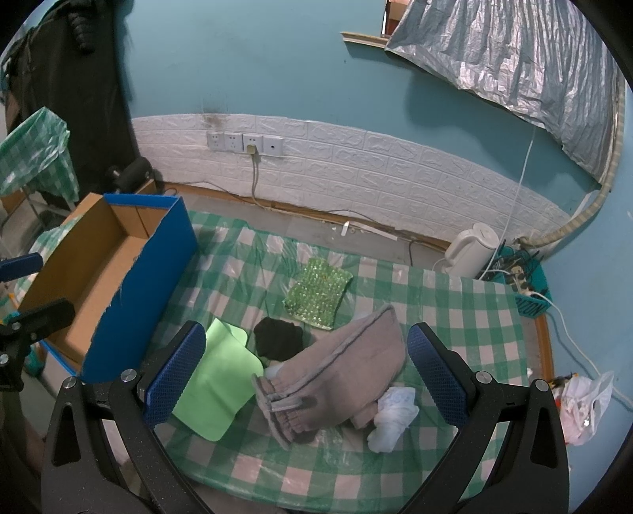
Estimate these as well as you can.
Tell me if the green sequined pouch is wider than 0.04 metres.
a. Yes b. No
a.

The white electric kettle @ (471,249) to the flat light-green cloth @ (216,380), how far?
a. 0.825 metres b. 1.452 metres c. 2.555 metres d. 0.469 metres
a.

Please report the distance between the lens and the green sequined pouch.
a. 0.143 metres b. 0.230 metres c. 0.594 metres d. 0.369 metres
d.

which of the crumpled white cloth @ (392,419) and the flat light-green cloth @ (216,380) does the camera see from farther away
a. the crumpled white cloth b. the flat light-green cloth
b.

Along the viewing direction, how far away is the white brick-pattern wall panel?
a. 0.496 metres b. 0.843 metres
b.

